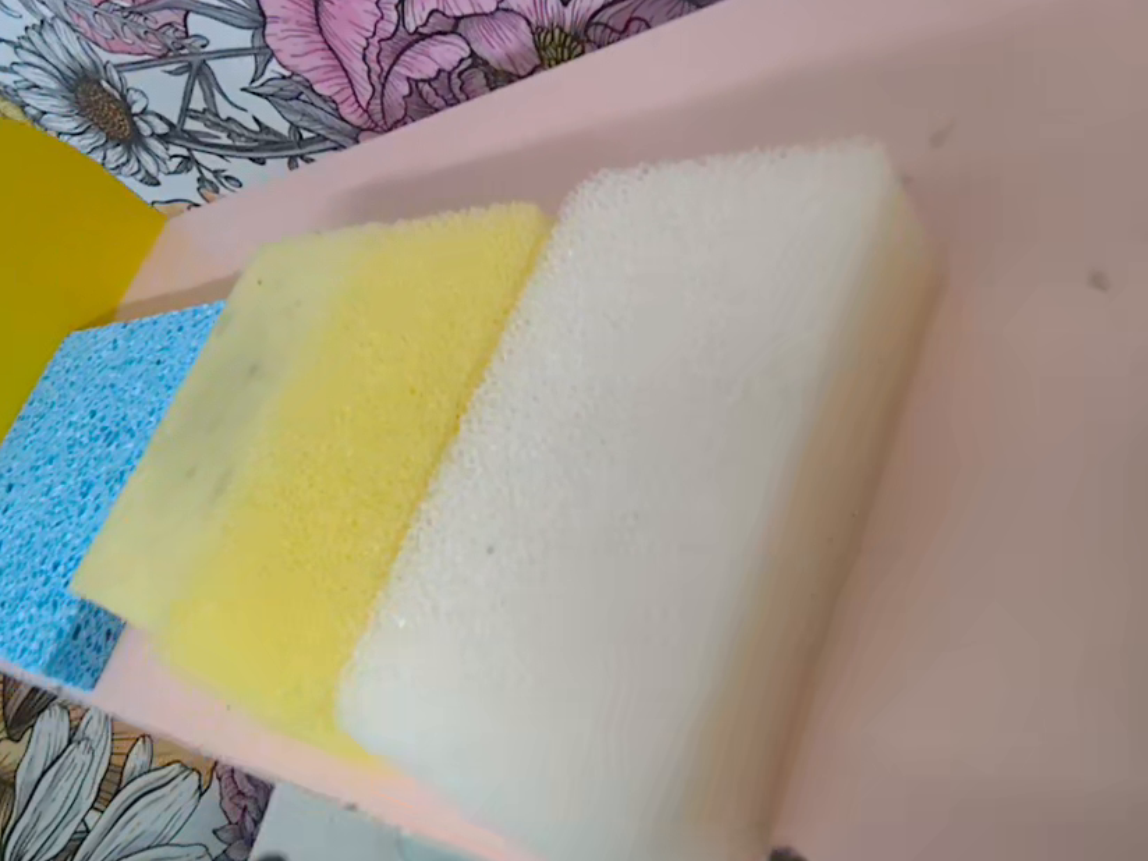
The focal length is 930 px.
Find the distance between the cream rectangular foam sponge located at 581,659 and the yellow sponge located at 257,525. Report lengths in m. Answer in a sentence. Between the cream rectangular foam sponge located at 581,659 and the yellow sponge located at 257,525, the distance is 0.098 m.
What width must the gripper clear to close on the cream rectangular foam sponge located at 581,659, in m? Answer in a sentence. The cream rectangular foam sponge located at 581,659 has a width of 0.071 m.
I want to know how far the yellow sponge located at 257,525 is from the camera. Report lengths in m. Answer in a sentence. The photo places the yellow sponge located at 257,525 at a depth of 0.210 m.
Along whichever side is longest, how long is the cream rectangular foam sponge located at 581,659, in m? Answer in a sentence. The actual length of the cream rectangular foam sponge located at 581,659 is close to 0.111 m.
